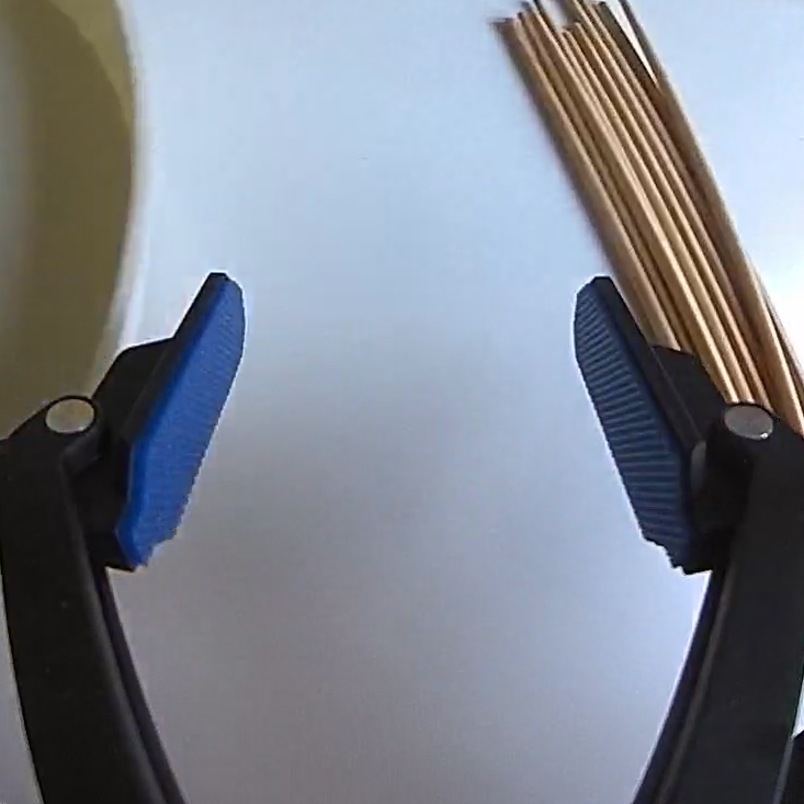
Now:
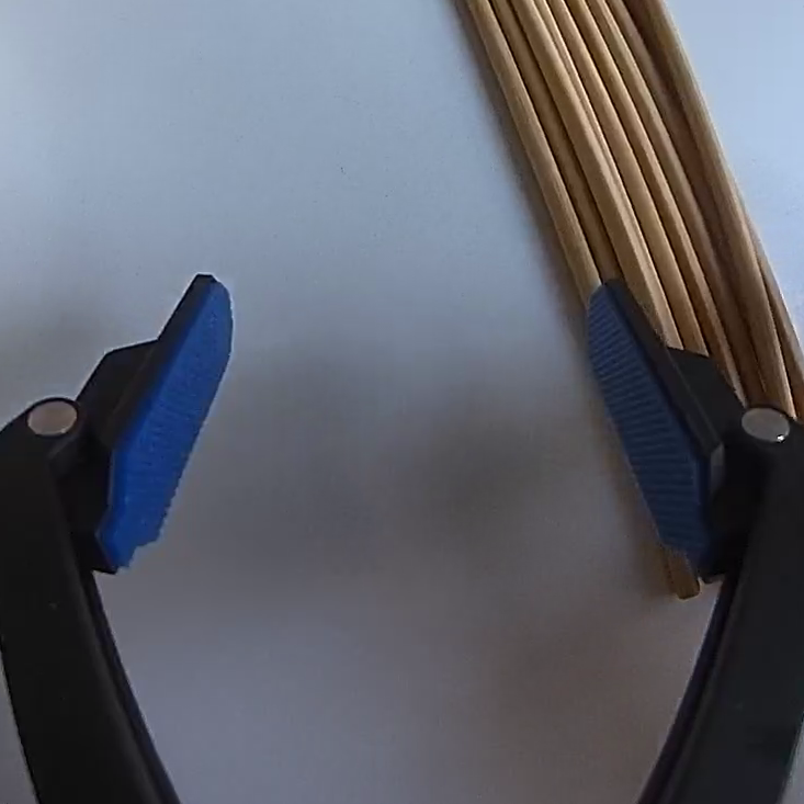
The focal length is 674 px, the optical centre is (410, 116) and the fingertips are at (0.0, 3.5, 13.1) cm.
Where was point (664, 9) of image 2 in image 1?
[682, 112]
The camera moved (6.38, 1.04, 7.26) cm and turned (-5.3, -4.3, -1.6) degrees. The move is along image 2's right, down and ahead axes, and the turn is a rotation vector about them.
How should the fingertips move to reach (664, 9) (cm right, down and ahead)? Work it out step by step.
In image 1: (682, 112)
Lens distortion: too large to triangulate
Depth by eye ≈ 20.4 cm
Right of the camera ≈ 8.2 cm
Down from the camera ≈ -3.4 cm
From the fingertips = (right, down, depth) − fingertips = (8.2, -3.4, 20.4) − (0.0, 3.5, 13.1) = (8.2, -6.9, 7.3) cm
Is that point where the fingertips would close? no
